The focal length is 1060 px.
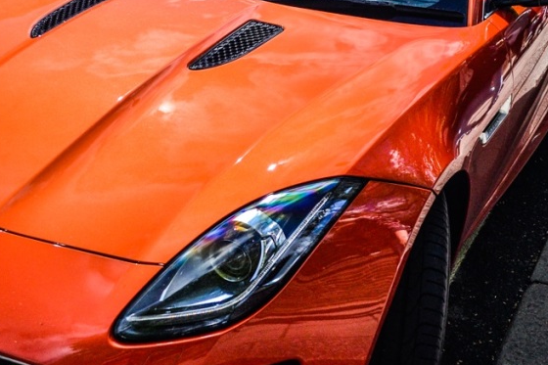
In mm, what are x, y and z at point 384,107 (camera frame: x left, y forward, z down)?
(-280, 2690, -192)

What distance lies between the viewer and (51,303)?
7.08 ft

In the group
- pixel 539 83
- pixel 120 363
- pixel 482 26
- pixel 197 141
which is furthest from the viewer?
pixel 539 83

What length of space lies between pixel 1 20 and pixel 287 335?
153cm

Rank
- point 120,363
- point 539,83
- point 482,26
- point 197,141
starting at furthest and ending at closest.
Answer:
point 539,83 > point 482,26 > point 197,141 > point 120,363

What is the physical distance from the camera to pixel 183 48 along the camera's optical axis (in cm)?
295

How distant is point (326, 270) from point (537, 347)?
1.25 meters

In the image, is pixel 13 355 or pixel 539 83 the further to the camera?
pixel 539 83

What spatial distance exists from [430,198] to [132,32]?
3.37 ft

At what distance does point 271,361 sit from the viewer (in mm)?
2243

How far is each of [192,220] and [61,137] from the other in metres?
0.47

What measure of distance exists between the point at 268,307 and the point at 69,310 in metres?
0.41

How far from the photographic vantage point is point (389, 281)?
8.10 feet

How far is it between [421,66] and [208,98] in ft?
2.05

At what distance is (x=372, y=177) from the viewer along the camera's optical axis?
2.48m

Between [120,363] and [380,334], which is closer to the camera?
[120,363]

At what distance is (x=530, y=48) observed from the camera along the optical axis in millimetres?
3726

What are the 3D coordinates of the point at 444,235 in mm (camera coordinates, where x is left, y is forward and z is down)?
(-440, 2738, 136)

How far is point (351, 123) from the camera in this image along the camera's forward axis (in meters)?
2.59

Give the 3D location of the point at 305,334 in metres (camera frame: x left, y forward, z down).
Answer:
(-0.07, 2.29, 0.33)

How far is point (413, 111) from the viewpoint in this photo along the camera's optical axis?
272 centimetres

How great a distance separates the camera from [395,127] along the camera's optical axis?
2.63m

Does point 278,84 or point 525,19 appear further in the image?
point 525,19
